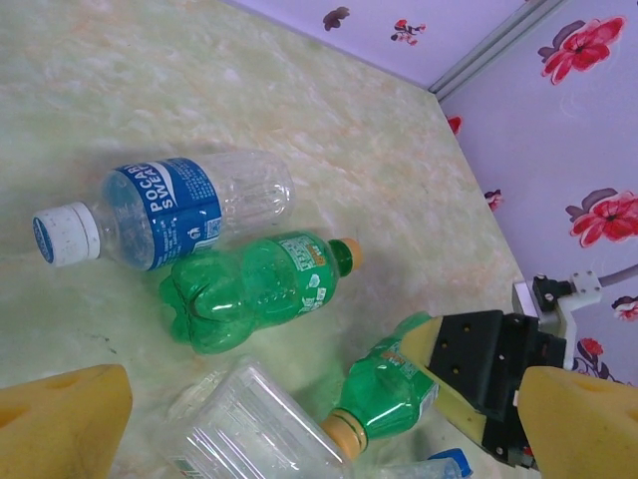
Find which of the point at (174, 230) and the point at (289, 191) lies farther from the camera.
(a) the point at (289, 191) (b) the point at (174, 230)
a
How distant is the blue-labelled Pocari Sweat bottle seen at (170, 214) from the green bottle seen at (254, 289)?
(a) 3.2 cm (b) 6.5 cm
b
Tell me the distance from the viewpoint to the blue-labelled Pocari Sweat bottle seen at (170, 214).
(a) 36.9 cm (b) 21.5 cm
b
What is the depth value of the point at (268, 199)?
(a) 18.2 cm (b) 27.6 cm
b
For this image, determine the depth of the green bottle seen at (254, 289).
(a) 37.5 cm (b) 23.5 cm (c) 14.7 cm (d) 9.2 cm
b
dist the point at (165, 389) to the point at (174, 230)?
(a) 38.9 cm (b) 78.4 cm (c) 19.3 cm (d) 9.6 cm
d
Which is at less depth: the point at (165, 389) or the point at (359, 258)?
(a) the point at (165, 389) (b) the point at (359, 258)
a
